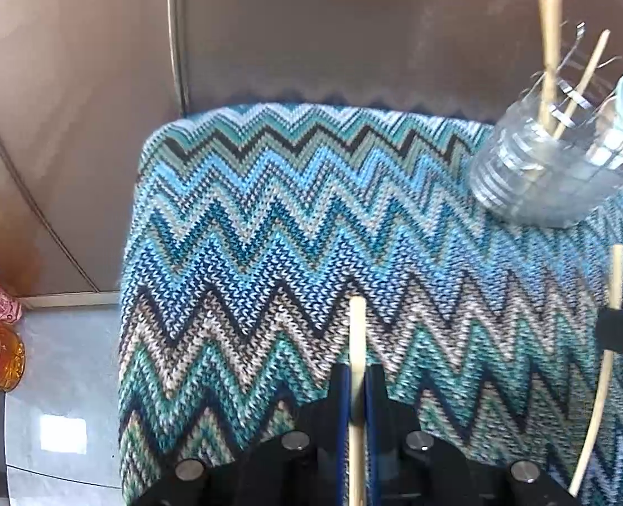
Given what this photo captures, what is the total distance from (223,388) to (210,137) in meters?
0.20

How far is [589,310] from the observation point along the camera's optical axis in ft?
0.71

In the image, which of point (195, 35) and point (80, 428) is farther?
point (80, 428)

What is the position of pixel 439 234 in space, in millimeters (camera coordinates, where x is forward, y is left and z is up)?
(240, -94, 15)

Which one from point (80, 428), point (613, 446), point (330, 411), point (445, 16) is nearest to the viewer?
point (330, 411)

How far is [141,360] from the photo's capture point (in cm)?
16.6

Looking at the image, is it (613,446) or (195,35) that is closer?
(613,446)

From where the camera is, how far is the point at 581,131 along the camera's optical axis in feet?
0.60

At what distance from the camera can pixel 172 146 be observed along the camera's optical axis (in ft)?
0.85

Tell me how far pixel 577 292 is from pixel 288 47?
330 millimetres

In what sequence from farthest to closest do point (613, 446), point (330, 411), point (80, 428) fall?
point (80, 428), point (613, 446), point (330, 411)

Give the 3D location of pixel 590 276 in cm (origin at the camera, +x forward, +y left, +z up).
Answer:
(23.7, -25.3, -1.6)

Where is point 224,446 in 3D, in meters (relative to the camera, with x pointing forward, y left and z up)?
(0.153, 0.048, -0.098)

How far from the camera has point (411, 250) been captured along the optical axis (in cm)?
22.9

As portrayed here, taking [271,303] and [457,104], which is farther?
[457,104]

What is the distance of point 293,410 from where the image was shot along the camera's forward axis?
0.17 meters

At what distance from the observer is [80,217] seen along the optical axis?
409mm

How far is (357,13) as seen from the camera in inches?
9.37

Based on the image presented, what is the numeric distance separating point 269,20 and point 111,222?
1.127 ft

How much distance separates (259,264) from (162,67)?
21.6 cm

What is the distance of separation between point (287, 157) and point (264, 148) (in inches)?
0.87

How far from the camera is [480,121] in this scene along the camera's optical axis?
1.123 feet

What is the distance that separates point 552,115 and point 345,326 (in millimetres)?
201
